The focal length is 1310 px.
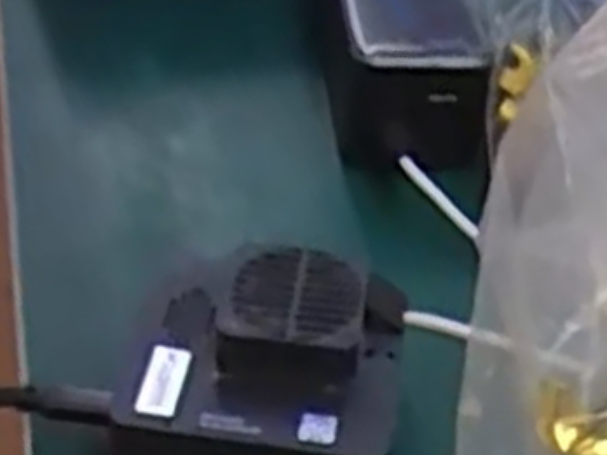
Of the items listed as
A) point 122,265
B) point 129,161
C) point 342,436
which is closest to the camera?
point 342,436

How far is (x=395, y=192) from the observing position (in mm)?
485

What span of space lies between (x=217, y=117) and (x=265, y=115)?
0.02 metres

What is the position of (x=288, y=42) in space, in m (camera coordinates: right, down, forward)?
(-0.006, -0.079, 0.560)

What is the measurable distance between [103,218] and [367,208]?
9.7 centimetres

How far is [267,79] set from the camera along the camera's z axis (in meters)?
0.55

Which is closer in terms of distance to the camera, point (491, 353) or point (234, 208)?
point (491, 353)

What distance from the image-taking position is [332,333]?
14.39 inches

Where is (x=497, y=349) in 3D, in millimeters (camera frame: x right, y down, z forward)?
(55, 35, 372)

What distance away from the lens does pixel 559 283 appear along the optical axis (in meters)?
0.38

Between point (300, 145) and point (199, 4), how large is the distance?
114 millimetres

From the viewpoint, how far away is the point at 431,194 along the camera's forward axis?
47.6 centimetres

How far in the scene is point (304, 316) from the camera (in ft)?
1.22

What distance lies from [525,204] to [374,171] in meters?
0.13

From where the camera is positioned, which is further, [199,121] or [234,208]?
[199,121]

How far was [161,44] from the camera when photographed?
56.0 cm

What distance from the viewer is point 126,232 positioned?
455mm

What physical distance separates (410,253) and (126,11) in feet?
0.61

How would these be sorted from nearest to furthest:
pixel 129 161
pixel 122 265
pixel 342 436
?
pixel 342 436
pixel 122 265
pixel 129 161

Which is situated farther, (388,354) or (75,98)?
(75,98)

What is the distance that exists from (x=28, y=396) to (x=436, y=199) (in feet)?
0.55

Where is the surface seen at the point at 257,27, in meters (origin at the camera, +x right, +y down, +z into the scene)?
(-0.020, -0.088, 0.575)

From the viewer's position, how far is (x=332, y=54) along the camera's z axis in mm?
541
